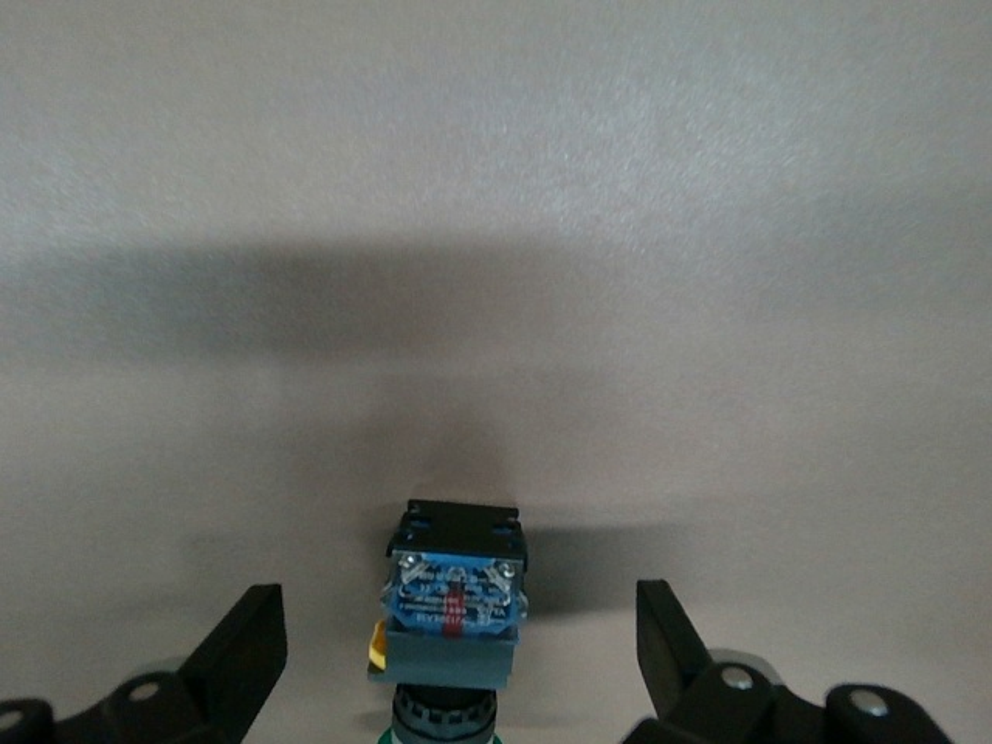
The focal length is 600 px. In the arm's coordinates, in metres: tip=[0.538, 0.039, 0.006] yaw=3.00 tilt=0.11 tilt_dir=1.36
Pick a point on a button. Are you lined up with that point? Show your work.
Button: pixel (453, 609)
Going straight down, the gripper lands at: (460, 592)
Offset right in the image ≈ 0.001 m
Offset up in the image ≈ 0.010 m (measured in the arm's xy plane; from this camera angle, the point appears below the landing spot)
Image right, in the arm's axes = (cos(yaw), sin(yaw)) = (cos(3.00), sin(3.00)) = (-0.990, 0.141)
Image up, in the arm's axes = (-sin(yaw), cos(yaw)) = (-0.141, -0.990)
Move = offset right × image right + offset up × image up = 0.001 × (-0.990, 0.141) + 0.010 × (-0.141, -0.990) = (-0.002, -0.010) m
New position = tip + move = (0.538, 0.039) + (-0.002, -0.010) = (0.536, 0.029) m
Distance to move = √((-0.002)² + (-0.010)²) = 0.010 m
Lined up (within 0.02 m)? 0.010 < 0.02, so yes
